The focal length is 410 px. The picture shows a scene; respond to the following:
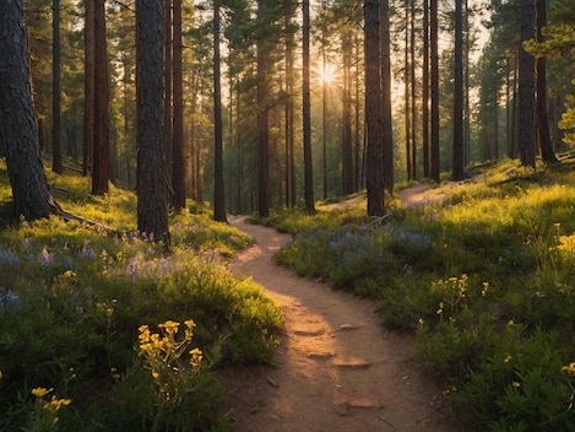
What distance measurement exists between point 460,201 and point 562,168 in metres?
4.75

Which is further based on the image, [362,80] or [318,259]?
[362,80]

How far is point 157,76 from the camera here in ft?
28.6

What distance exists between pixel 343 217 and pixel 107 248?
10025mm

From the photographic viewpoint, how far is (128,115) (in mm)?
44166

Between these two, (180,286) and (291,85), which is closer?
(180,286)

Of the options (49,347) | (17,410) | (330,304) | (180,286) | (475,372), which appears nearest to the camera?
(17,410)

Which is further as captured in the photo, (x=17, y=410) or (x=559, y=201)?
(x=559, y=201)

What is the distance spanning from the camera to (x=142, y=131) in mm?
8851

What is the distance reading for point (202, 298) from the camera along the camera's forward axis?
524cm

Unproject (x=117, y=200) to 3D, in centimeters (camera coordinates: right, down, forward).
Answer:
(-725, -65, 1704)

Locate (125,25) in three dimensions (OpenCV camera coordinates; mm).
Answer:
(-9458, -11124, 23458)

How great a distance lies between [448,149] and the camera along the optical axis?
66017 mm

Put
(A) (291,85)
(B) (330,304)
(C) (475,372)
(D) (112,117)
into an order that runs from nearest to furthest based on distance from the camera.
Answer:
(C) (475,372), (B) (330,304), (A) (291,85), (D) (112,117)

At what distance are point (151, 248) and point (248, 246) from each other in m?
7.38

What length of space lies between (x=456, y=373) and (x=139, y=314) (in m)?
3.43

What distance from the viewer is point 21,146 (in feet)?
28.2

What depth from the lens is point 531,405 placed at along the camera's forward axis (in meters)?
3.40

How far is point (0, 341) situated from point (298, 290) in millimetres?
6019

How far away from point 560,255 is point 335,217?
11.3 meters

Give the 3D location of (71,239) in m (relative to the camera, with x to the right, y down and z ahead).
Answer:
(-4.08, 0.45, 7.52)

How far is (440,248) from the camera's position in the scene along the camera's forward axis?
7.54 meters

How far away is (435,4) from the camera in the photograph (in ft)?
73.3
